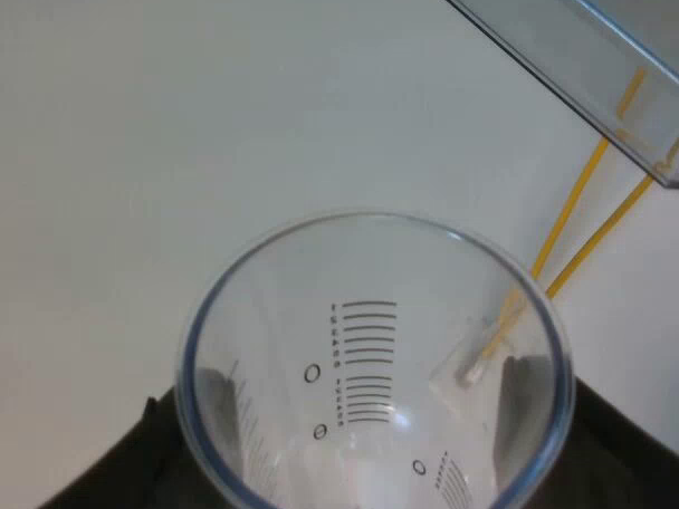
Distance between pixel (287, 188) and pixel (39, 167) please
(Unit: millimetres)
317 millimeters
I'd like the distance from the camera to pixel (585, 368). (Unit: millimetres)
907 millimeters
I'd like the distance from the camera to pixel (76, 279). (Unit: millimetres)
836 millimeters
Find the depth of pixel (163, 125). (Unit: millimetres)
925 millimeters
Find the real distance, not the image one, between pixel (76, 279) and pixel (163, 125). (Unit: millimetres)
238 millimeters
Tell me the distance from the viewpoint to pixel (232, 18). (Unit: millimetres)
997 millimeters
